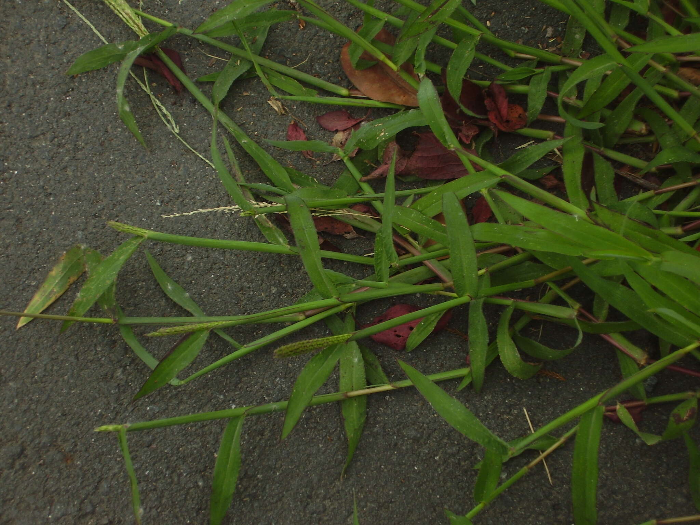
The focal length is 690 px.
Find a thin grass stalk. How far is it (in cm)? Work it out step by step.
Position in the image: (276, 406)
Endpoints: (94, 429), (467, 370)
Size in pixels = √((467 - 94)² + (429 - 370)²) = 378 px
Real size ≈ 17.5 cm
Distance from the camera = focal length × real size / size in pixels = 690 × 17.5 / 378 = 31.9 cm
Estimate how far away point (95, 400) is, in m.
0.355
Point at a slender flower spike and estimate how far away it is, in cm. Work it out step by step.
Position in the image: (309, 345)
Endpoints: (273, 354), (351, 334)
Size in pixels = √((351 - 273)² + (354 - 334)²) = 81 px
Real size ≈ 3.4 cm
Distance from the camera = focal length × real size / size in pixels = 690 × 3.4 / 81 = 29.0 cm
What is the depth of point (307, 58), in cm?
39.0
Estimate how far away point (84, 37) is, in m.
0.386
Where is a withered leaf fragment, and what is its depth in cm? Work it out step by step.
Position in the image: (404, 329)
Endpoints: (369, 336), (451, 315)
Size in pixels = √((451 - 369)² + (336 - 315)²) = 85 px
Real size ≈ 4.3 cm
Distance from the camera = focal length × real size / size in pixels = 690 × 4.3 / 85 = 34.9 cm
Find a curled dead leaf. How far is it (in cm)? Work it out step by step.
Position in the image: (381, 77)
Endpoints: (341, 50), (417, 103)
Size in pixels = √((417 - 341)² + (103 - 50)²) = 93 px
Real size ≈ 5.0 cm
Distance from the camera = focal length × real size / size in pixels = 690 × 5.0 / 93 = 37.1 cm
